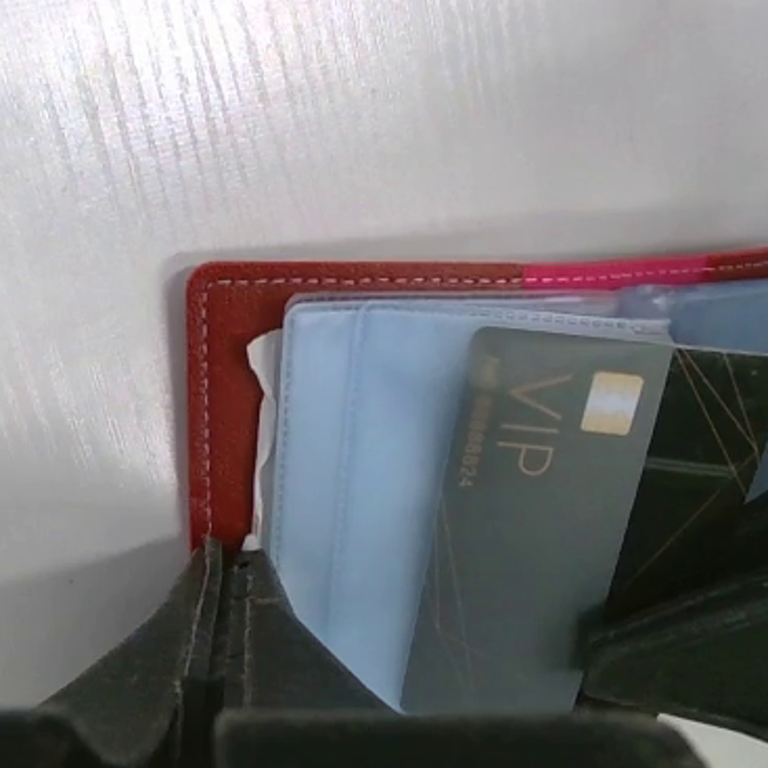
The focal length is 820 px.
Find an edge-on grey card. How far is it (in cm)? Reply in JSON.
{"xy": [557, 411], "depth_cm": 13.8}
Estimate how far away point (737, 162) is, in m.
0.177
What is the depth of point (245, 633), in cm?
10.0
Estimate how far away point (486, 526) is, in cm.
14.8
